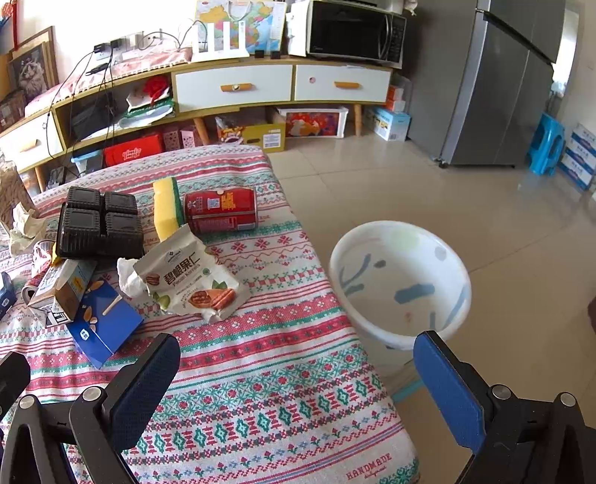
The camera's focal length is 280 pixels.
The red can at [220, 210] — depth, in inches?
About 12 inches from the camera.
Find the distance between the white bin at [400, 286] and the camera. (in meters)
I'd estimate 0.46 meters.
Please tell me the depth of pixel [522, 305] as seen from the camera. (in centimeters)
Looks like 68 centimeters.
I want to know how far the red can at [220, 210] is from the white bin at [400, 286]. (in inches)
That's roughly 13 inches.
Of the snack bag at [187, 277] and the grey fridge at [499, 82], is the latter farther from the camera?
Yes
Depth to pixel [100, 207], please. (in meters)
I'd say 0.28 meters.
